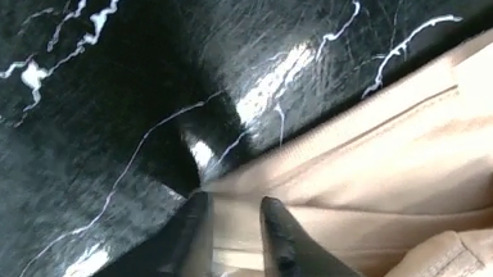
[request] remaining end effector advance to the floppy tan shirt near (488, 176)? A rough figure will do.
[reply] 1 inch
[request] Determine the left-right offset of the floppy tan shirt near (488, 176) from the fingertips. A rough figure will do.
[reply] right: 4 inches
